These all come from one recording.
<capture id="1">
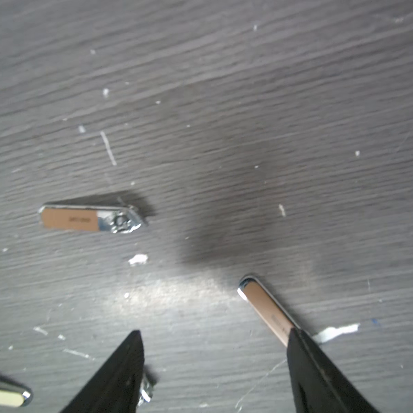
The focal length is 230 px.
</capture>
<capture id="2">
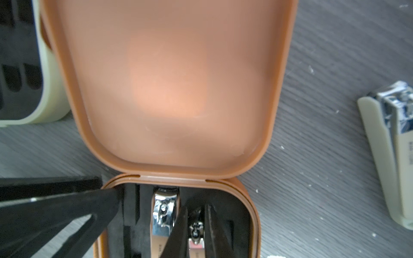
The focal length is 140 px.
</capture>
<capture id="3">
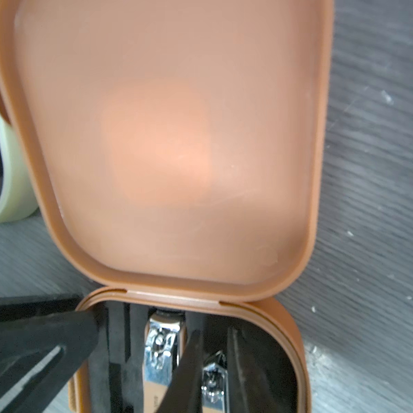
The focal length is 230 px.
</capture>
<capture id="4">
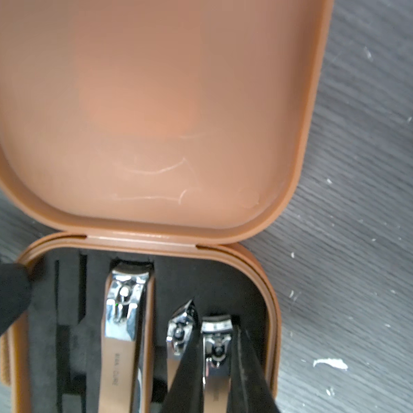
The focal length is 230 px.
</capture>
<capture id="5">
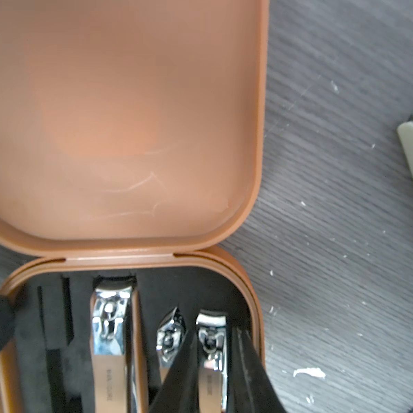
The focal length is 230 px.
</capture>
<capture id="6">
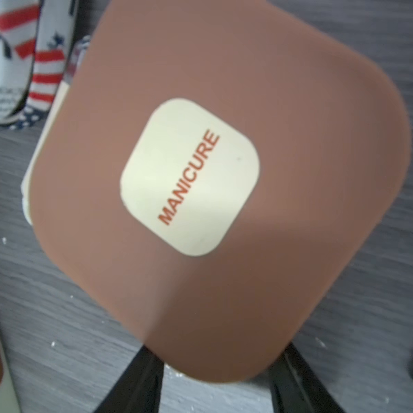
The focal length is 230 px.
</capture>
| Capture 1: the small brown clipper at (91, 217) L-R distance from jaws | 0.07 metres to the left. |
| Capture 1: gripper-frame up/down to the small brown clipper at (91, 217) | 0.03 metres up. |
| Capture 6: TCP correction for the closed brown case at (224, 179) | 0.00 metres to the left / 0.06 metres up. |
